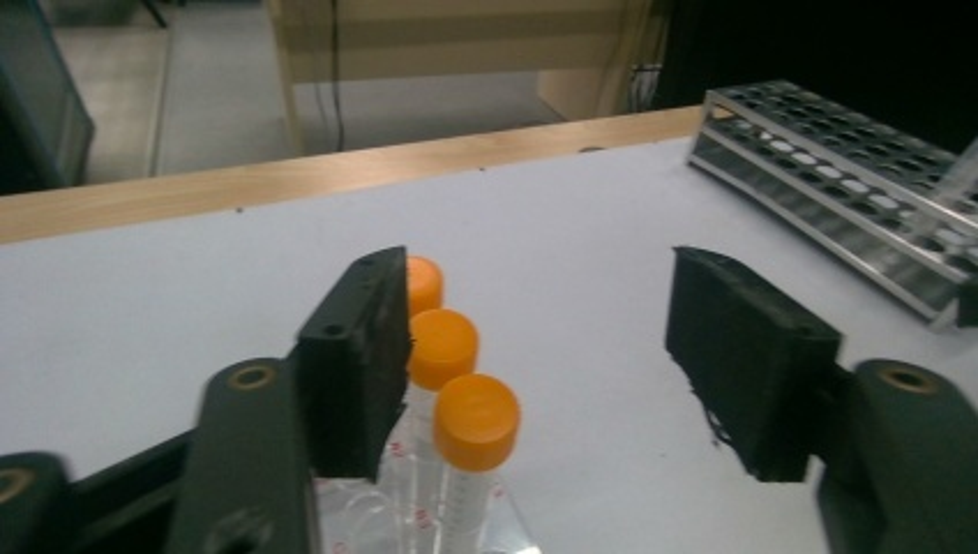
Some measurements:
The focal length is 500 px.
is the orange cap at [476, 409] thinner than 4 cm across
Yes.
